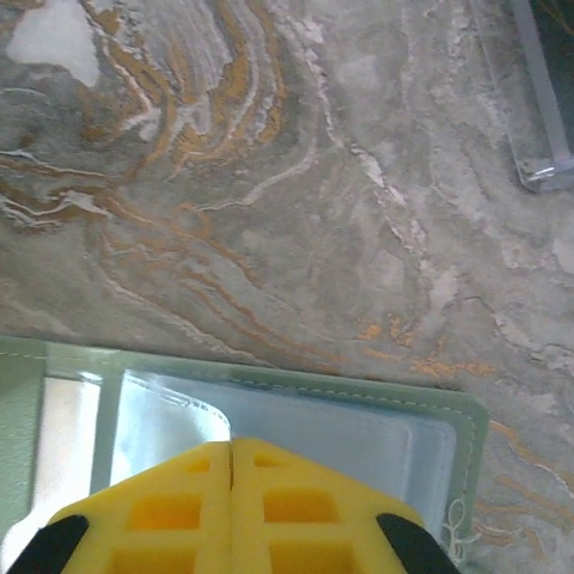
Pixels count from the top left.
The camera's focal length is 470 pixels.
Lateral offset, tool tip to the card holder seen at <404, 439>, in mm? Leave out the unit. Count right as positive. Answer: 40
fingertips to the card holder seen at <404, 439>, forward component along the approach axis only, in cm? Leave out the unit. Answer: 1.3
